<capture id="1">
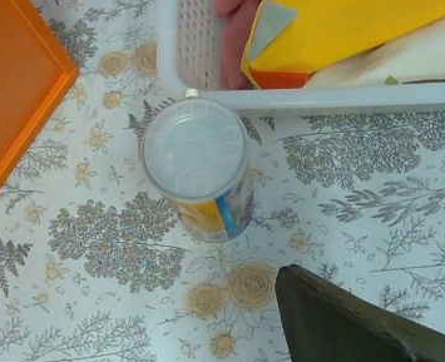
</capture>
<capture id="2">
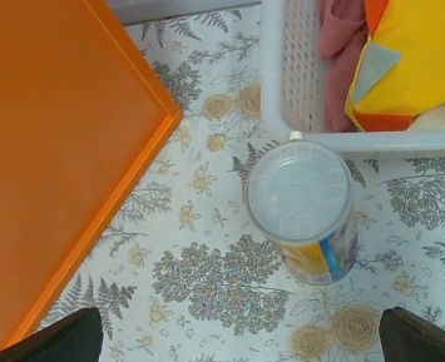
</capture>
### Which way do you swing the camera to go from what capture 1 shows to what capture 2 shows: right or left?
left

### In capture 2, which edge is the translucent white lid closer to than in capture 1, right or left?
right

